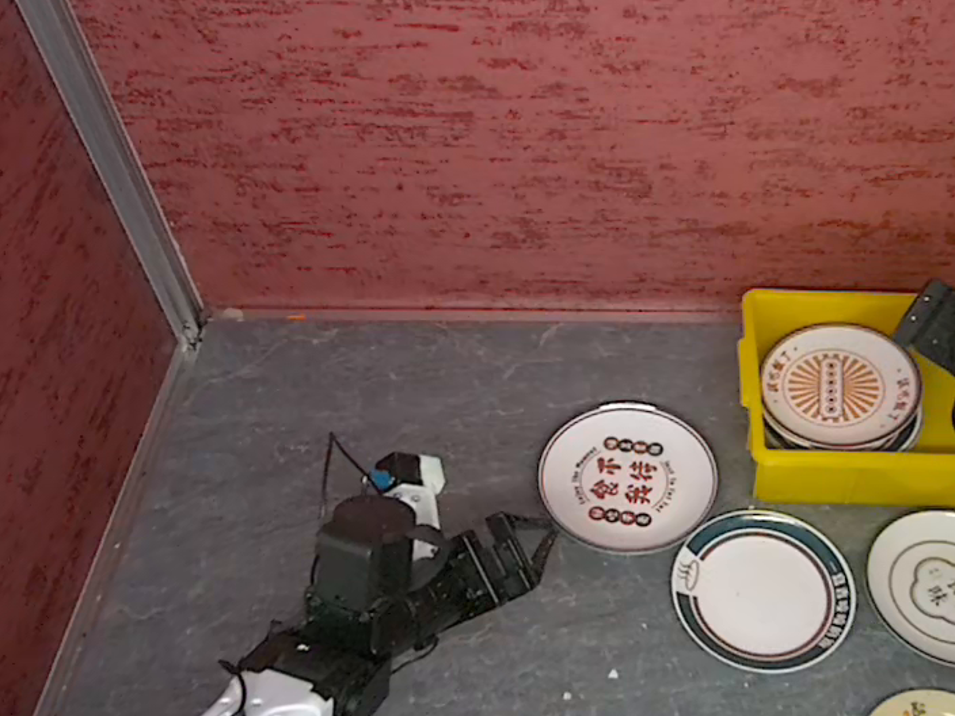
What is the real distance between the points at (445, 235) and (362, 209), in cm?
10.0
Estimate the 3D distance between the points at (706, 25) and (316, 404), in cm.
60.8
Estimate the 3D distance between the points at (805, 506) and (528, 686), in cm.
35.7
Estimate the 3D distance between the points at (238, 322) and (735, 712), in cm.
79.1
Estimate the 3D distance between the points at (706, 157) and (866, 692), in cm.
58.9
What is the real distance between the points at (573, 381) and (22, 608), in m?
0.616
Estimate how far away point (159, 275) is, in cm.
121.6
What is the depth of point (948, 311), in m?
0.891
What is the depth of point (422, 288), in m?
1.254
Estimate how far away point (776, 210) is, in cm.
115.6
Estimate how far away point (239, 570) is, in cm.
101.4
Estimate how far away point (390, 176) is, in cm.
111.8
